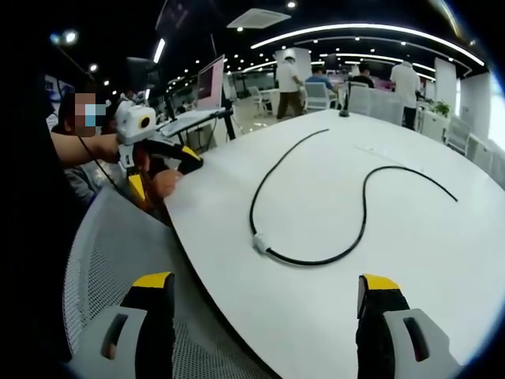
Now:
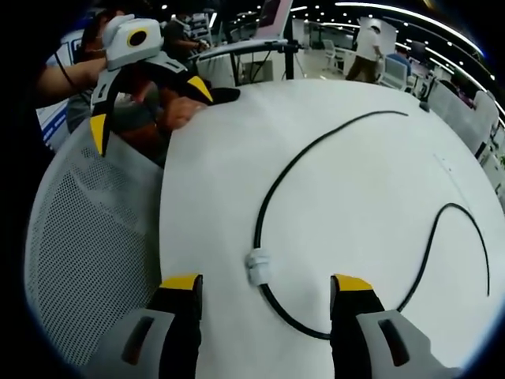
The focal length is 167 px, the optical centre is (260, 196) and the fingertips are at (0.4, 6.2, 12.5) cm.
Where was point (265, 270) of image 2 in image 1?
[265, 240]
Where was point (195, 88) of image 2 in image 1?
[189, 155]
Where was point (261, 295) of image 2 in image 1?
[270, 257]
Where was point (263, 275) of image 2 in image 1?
[265, 244]
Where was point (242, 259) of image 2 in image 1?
[249, 245]
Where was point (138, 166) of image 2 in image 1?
[150, 224]
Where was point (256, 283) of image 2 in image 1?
[264, 250]
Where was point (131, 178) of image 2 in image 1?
[149, 232]
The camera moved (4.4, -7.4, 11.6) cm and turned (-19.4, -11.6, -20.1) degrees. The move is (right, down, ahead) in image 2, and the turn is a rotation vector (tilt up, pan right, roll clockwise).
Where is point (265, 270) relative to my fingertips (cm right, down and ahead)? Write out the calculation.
In image 1: (265, 240)
Lens distortion: small
Without the rotation = (265, 240) rotated by (19.4, 11.6, 20.1) degrees = (293, 189)
Shift in y = 189 - 270 = -81 px
Pixels from centre = 189 - 196 = -7 px
Depth = (focal length * move down - pixels from centre * move ahead) / shift = (167 * (-7.4) - (-7) * 11.6) / (-81) = (-1235.8 - (-81.2)) / (-81) = -1154.6 / (-81) = 14.3 cm
Right of the camera ≈ 0.5 cm
Down from the camera ≈ 6.8 cm
Offset = (right, down, depth) - fingertips = (0.5, 6.8, 14.3) - (0.4, 6.2, 12.5) = (0.1, 0.6, 1.8) cm
If I closed now, would that point be between the fingertips? no
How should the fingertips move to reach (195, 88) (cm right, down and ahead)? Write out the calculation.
In image 1: (189, 155)
Lens distortion: too large to triangulate
Depth ≈ 17.5 cm
Right of the camera ≈ -8.6 cm
Down from the camera ≈ -14.2 cm
Offset = (right, down, depth) - fingertips = (-8.6, -14.2, 17.5) - (0.4, 6.2, 12.5) = (-9.0, -20.4, 5.0) cm
If I closed now, would that point be between the fingertips? no
